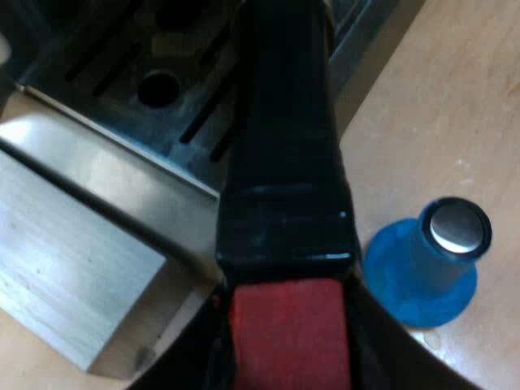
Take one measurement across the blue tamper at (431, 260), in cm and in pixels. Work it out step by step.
Physical size ~ 4.8 cm
Opposite edges: (409, 218), (459, 314)
Size in the image = sqrt((459 - 409)**2 + (314 - 218)**2) = 108 px
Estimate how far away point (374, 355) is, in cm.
8.1
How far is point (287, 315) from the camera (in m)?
0.086
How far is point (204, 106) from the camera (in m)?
0.213
